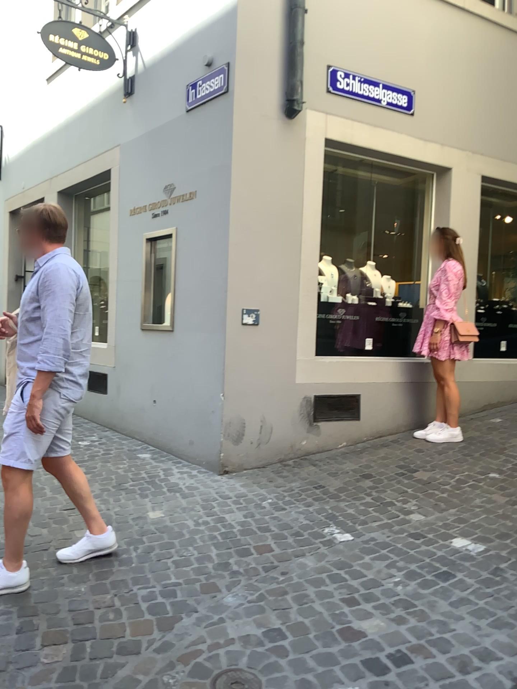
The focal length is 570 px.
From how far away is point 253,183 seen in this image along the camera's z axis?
13.6ft

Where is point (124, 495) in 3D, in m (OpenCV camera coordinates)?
(-0.87, 0.98, 3.68)

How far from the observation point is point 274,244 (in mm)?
4293

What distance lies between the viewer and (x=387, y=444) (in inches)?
185

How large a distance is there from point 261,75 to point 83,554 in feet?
11.2

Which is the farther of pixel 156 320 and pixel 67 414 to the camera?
pixel 156 320

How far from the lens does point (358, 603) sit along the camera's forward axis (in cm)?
241

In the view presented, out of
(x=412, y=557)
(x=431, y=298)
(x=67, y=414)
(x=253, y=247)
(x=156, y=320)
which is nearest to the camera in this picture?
(x=67, y=414)

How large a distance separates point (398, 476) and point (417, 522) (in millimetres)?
748

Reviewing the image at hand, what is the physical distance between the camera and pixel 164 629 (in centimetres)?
226

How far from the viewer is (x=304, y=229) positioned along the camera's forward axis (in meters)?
4.39

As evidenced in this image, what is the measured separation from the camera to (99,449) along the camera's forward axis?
187 inches

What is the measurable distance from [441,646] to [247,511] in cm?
154

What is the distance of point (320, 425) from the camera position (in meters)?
4.55

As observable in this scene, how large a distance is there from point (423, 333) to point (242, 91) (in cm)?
231

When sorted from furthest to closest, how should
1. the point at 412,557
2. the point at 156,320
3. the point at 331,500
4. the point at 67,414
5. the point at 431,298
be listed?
the point at 156,320 > the point at 431,298 > the point at 331,500 > the point at 412,557 > the point at 67,414

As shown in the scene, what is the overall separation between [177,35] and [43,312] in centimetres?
334

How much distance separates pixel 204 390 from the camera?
14.1 ft

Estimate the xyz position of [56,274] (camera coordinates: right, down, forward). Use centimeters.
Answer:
(-86, -29, 243)

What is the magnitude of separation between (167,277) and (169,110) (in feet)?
4.68

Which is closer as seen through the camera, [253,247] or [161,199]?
[253,247]

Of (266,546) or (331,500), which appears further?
(331,500)

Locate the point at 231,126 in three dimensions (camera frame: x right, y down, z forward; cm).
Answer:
(-20, -153, 406)
